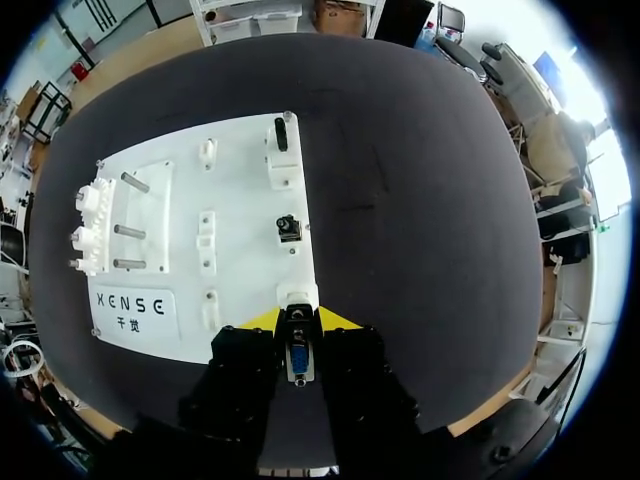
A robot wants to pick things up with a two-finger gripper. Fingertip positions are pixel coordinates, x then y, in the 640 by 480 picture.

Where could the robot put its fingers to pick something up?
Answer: [[265, 234], [314, 230]]

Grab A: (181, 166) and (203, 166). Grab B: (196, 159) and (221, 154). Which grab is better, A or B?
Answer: B

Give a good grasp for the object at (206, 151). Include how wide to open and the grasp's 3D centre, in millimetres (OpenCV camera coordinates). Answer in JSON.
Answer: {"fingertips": [[194, 153], [224, 151]], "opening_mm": 35, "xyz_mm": [-102, -84, 189]}

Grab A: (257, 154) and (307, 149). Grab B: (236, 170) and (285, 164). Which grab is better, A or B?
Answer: A

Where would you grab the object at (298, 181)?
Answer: [[259, 167], [311, 134]]

